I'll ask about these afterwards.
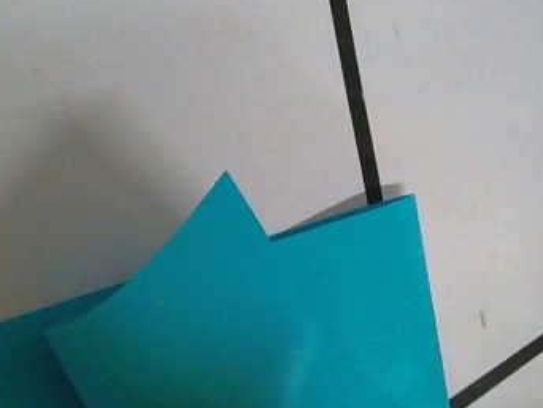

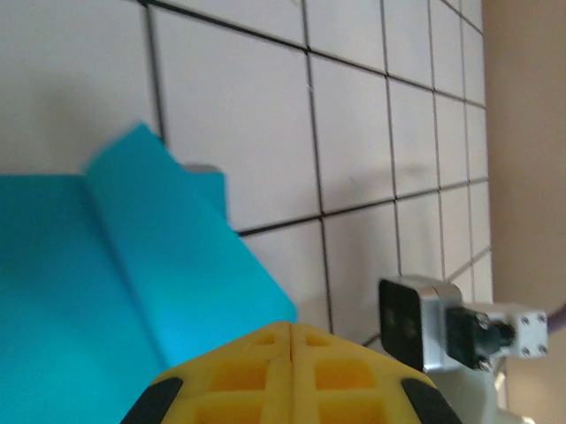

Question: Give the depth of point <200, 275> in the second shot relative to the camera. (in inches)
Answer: 5.3 inches from the camera.

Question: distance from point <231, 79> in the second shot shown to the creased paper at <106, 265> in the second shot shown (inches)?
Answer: Just about 4.0 inches.

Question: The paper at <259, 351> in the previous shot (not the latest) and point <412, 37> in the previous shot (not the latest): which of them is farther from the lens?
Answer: That would be point <412, 37> in the previous shot (not the latest).

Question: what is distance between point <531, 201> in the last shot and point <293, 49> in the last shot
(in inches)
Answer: Estimated: 19.1 inches.

